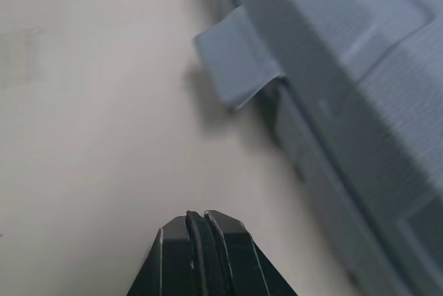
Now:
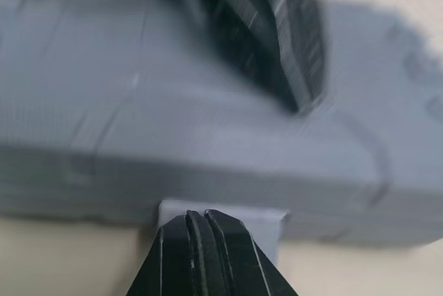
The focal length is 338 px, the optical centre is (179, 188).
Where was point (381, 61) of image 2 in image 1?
out of view
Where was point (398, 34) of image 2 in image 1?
out of view
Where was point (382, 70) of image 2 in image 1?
out of view
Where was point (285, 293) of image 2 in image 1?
on the gripper
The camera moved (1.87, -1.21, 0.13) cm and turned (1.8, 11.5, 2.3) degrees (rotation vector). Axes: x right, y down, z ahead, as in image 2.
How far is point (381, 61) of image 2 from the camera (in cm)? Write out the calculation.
Match in image 1: out of view, so can't triangulate
Depth: about 12.4 cm
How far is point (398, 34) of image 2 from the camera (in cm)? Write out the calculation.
Match in image 1: out of view, so can't triangulate
Depth: about 14.1 cm
